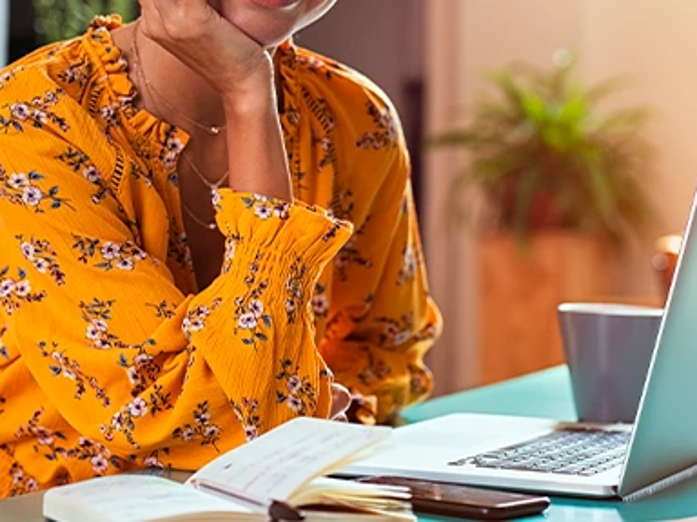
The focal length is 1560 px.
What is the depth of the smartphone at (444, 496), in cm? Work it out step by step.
Opposite edges: (362, 481), (548, 506)
Actual size across the line of sight ≈ 12.8 cm
Size in the image = √((548 - 362)² + (506 - 481)²) = 188 px
Depth = focal length · actual size / size in the image = 1560 · 12.8 / 188 = 106.2 cm
